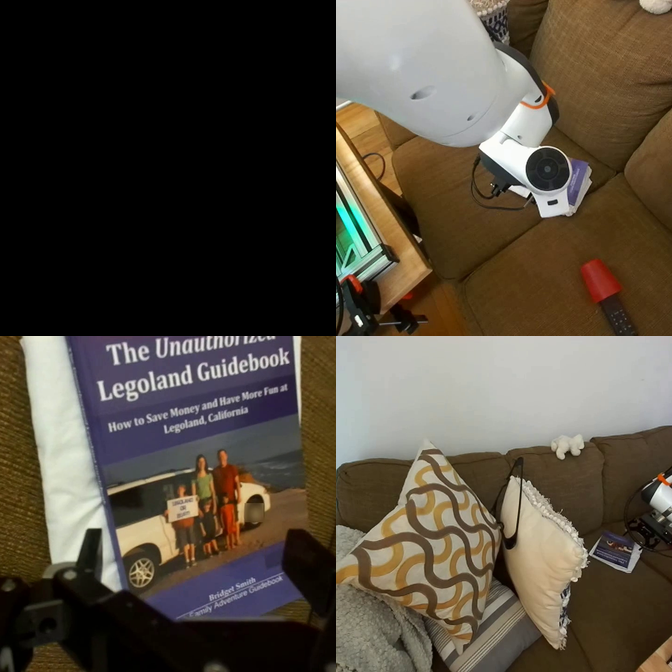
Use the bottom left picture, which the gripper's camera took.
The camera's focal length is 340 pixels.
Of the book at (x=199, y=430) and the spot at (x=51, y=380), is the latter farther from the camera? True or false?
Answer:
false
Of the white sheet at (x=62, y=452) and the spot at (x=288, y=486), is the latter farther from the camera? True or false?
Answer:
true
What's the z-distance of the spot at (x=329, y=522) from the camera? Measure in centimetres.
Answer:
Roughly 33.8 cm from the viewpoint.
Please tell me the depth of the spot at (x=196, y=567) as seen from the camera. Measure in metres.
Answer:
Close to 0.236 m.
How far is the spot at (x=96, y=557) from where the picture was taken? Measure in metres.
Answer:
Somewhere near 0.131 m.
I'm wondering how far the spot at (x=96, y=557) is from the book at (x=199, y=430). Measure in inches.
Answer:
Approximately 4.8 in.
